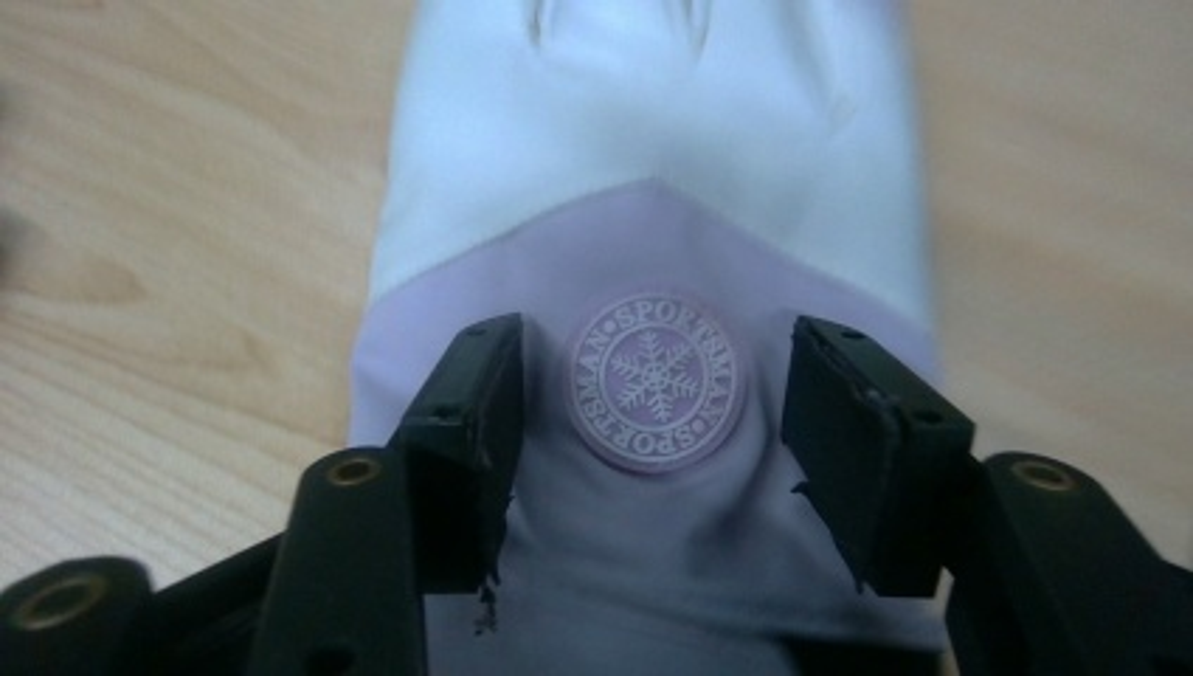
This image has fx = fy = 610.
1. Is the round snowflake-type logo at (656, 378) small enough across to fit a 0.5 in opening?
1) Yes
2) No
2
